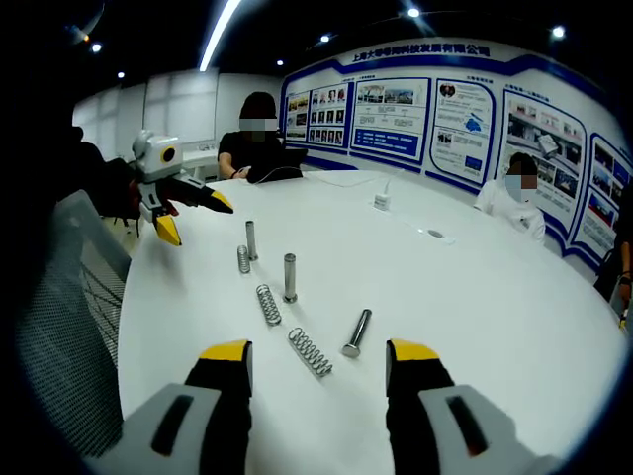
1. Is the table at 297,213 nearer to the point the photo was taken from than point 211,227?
nope
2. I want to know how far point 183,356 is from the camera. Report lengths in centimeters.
14.4 centimeters
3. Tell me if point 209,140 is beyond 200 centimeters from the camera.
yep
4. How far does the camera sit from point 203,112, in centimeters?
315.1 centimeters
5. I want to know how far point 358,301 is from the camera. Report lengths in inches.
9.4 inches
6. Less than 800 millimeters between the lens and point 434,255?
yep
